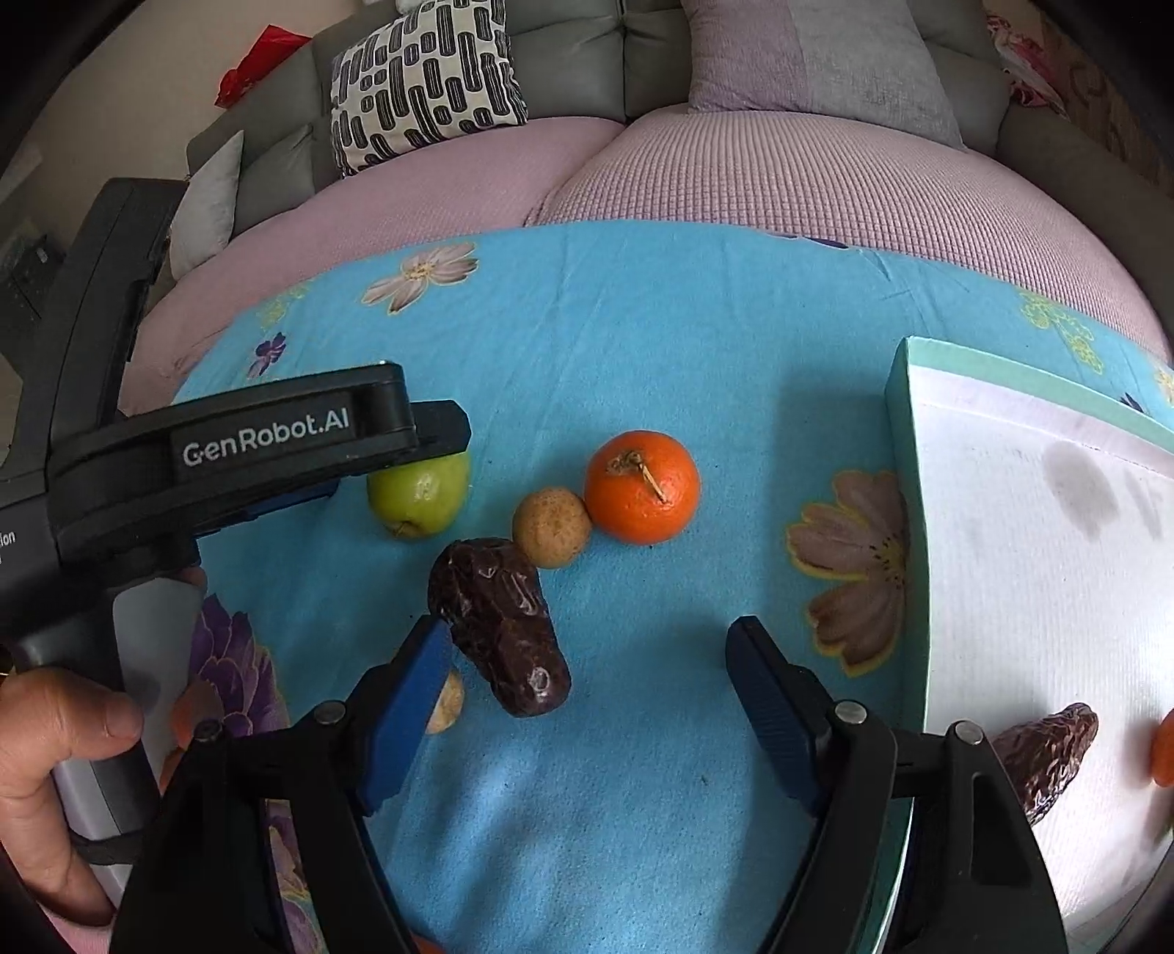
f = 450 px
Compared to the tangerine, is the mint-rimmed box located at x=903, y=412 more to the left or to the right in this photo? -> right
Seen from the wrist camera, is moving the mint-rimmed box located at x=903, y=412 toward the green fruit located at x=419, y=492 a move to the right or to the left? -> left
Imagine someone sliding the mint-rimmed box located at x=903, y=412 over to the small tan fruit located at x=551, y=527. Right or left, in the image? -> left
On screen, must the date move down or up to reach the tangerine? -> up
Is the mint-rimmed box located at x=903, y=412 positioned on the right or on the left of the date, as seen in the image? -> right
